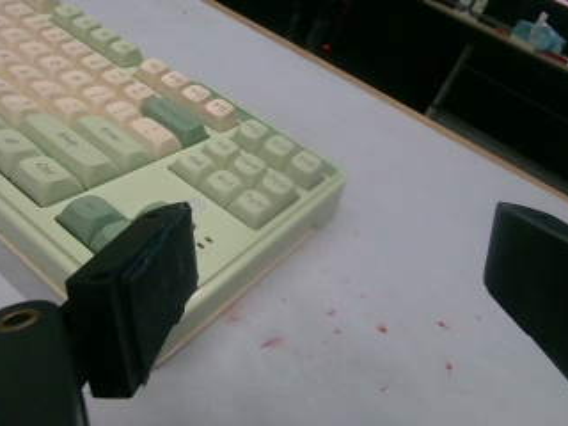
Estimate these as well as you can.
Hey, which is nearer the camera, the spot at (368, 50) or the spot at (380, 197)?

spot at (380, 197)

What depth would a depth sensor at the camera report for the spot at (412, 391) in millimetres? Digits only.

169

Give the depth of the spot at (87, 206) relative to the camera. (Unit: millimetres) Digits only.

157

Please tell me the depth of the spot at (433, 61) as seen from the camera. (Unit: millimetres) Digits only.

1598

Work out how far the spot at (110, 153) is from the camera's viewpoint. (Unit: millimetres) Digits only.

188

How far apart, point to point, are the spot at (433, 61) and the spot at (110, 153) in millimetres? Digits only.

1701

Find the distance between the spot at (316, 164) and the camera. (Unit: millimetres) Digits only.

215

